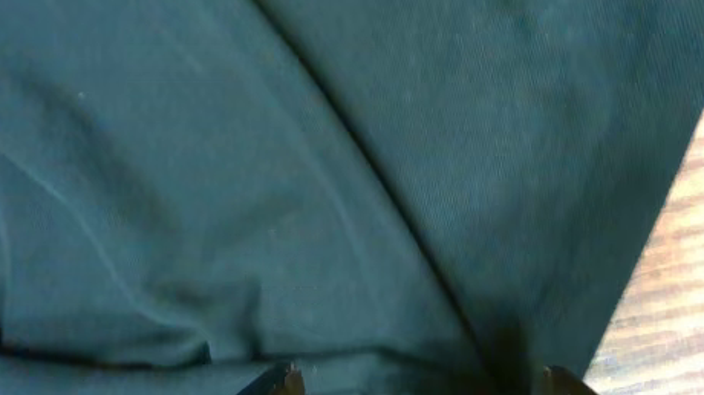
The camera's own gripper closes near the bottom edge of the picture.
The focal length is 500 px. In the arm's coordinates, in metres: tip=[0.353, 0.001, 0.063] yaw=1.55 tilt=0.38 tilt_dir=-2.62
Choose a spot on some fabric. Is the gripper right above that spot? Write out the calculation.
Fabric: at (306, 149)
Going straight down, the gripper lands at: (461, 292)
Offset right in the picture ~ -0.055 m
Offset up in the picture ~ 0.047 m
Picture right, in the arm's axes = (cos(yaw), sin(yaw)) = (cos(1.55), sin(1.55)) = (0.021, 1.000)
Picture up, in the arm's axes = (-sin(yaw), cos(yaw)) = (-1.000, 0.021)
Move = offset right * picture right + offset up * picture up = -0.055 * (0.021, 1.000) + 0.047 * (-1.000, 0.021) = (-0.048, -0.054) m
New position = tip + move = (0.353, 0.001) + (-0.048, -0.054) = (0.305, -0.053) m
Length of the move = sqrt((-0.048)**2 + (-0.054)**2) = 0.072 m
Lined up (within 0.02 m)? 0.072 >= 0.02, so no
